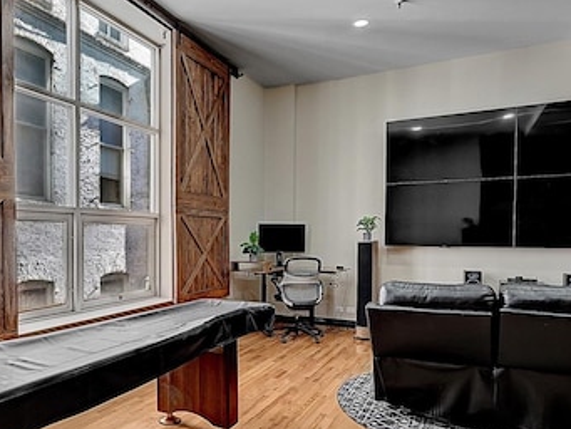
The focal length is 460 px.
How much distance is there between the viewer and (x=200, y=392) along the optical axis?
269 centimetres

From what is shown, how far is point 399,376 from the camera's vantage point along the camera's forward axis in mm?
3088

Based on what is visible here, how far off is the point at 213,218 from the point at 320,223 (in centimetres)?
168

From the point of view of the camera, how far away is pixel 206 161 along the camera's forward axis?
520cm

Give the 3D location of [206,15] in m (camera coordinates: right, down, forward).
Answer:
(-0.79, -1.88, 4.43)

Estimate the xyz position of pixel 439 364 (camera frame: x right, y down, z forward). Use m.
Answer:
(0.94, 0.95, 2.97)

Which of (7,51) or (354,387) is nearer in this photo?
(7,51)

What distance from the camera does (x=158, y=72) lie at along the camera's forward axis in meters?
4.53

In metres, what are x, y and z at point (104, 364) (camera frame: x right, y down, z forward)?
(-0.64, 0.52, 1.49)

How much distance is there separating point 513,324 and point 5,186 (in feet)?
10.3

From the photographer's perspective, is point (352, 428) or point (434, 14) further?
point (434, 14)

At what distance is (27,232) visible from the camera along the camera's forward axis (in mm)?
3127

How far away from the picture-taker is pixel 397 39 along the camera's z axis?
16.9 feet

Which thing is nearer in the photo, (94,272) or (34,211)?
(34,211)

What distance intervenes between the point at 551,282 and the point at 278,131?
12.3 ft

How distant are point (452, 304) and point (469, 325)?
0.50 ft

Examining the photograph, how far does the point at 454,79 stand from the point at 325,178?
1882 mm

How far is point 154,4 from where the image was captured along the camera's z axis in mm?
4148

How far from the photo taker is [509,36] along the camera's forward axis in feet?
17.2

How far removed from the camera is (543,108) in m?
5.40

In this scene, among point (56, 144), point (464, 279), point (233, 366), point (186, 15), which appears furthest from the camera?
point (464, 279)

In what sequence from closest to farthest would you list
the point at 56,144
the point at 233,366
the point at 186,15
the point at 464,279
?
the point at 233,366, the point at 56,144, the point at 186,15, the point at 464,279

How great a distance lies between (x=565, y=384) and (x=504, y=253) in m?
3.02
